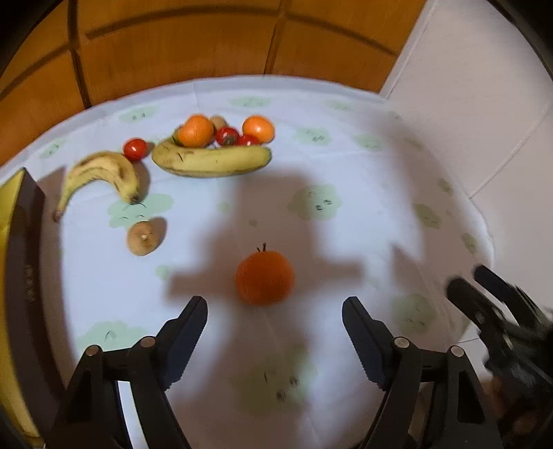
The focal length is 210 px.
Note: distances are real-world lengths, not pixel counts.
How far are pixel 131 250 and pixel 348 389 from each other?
0.661ft

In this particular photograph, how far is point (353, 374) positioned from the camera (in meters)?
0.138

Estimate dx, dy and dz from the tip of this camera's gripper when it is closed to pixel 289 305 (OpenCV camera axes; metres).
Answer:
(0.012, 0.015, 0.028)

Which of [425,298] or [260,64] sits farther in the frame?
[260,64]

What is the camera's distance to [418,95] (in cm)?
38.8

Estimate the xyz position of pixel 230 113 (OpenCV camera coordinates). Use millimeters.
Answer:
(-63, -182, 259)

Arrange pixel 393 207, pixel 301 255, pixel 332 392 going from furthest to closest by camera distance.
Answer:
pixel 393 207, pixel 301 255, pixel 332 392

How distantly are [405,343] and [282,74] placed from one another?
511 mm

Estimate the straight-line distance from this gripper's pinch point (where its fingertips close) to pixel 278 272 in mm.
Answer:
15

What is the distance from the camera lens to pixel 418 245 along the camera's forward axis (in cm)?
22.0

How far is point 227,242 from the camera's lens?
17.3 centimetres

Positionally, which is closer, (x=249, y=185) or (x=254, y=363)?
(x=254, y=363)

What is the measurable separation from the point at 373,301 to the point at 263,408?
130mm

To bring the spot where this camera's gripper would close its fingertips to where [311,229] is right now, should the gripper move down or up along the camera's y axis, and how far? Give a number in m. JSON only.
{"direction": "up", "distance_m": 0.045}

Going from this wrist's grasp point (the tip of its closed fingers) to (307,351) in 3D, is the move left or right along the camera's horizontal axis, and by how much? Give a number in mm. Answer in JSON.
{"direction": "right", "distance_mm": 25}

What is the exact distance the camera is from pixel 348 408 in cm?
12.3

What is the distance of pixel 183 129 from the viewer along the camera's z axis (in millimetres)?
189

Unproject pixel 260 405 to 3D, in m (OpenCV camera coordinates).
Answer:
(-0.010, 0.117, 0.116)

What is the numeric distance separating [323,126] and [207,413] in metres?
0.372

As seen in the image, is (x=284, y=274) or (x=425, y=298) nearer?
(x=284, y=274)

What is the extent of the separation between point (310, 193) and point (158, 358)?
199 mm

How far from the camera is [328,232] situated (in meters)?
0.199

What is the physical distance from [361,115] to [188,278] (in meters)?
0.425

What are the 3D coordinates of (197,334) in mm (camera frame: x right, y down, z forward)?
(-38, 46, 92)

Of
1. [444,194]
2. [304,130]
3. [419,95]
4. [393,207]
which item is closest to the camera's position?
[393,207]

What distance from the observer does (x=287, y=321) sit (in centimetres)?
15.2

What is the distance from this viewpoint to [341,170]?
0.247 metres
